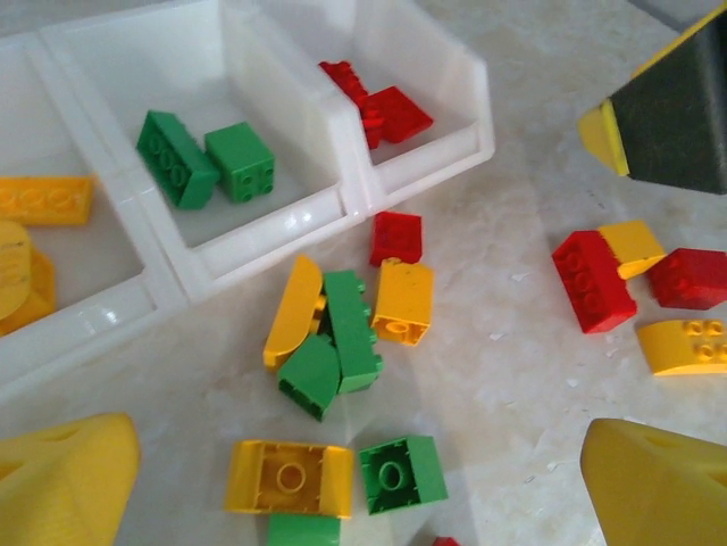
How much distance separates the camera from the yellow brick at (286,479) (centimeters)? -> about 21.4 cm
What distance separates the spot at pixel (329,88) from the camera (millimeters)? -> about 268 mm
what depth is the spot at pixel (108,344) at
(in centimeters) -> about 22.3 cm
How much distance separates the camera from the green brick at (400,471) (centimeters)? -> about 21.8 cm
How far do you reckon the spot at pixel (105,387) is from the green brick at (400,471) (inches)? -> about 6.5 in
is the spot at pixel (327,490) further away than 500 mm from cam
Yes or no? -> no
